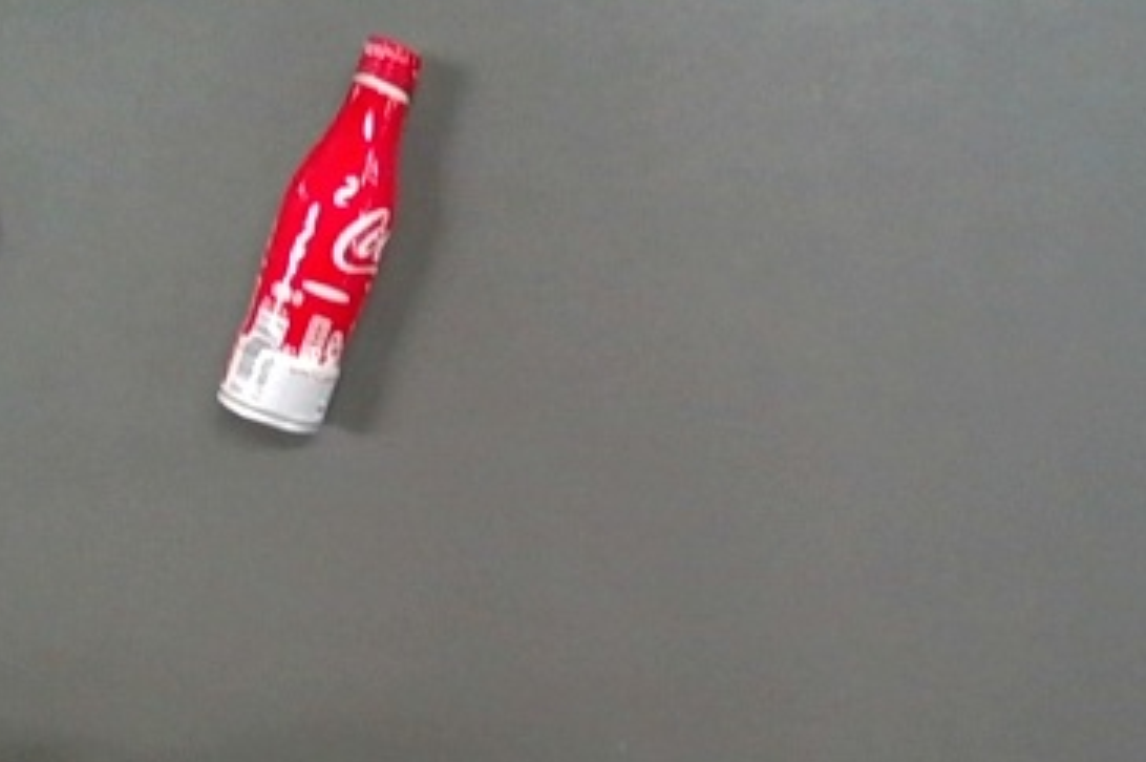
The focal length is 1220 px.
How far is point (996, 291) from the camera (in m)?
0.618
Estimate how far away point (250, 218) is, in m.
0.607
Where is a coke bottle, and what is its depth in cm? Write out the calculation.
Location: (332, 231)
Edges: (266, 423), (393, 41)
Apparent span = sqrt((393 - 266)^2 + (423 - 41)^2) = 403 px
Actual span ≈ 18.6 cm
Distance = focal length * actual span / apparent span = 1220 * 18.6 / 403 = 56.3 cm
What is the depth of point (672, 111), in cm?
59.8
